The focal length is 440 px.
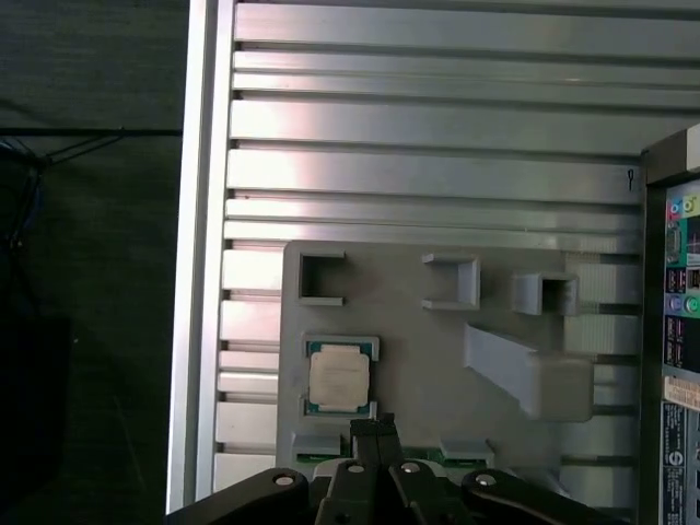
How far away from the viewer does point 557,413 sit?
193 millimetres

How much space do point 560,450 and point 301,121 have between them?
327mm

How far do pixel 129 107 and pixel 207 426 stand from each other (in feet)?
3.890

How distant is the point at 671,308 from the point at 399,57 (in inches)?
11.06

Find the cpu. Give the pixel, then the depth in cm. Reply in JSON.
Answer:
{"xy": [338, 377], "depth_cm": 31.8}

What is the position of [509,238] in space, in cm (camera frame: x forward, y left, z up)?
(34.2, -12.7, 2.2)

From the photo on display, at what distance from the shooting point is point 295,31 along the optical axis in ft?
1.143

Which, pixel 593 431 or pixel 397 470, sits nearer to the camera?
pixel 397 470

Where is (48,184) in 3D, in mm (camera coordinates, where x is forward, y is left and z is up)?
(1220, 851, 235)

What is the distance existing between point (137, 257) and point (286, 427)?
1045 millimetres

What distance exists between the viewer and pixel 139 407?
1.189 m

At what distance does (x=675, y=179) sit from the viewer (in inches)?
11.98

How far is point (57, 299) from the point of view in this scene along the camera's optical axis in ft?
3.951

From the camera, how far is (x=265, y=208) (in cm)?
34.5

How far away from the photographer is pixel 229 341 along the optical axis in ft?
1.129

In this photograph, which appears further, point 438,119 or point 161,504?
point 161,504

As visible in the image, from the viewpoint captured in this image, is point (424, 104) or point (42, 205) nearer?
point (424, 104)

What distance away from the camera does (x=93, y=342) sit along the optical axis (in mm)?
1197

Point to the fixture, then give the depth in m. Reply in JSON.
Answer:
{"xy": [438, 349], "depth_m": 0.333}
